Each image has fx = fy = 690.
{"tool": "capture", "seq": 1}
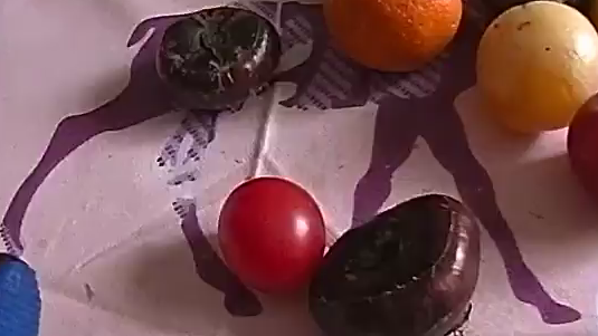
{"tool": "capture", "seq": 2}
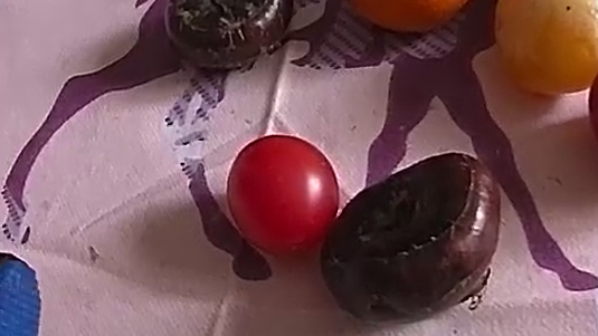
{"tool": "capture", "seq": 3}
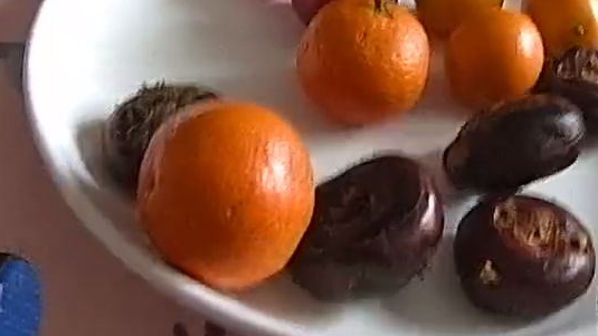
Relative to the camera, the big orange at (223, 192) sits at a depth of 0.151 m.
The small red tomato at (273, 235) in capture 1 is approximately 0.029 m in width.
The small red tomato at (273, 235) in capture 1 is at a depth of 0.169 m.
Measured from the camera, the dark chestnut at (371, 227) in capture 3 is 0.169 m away.
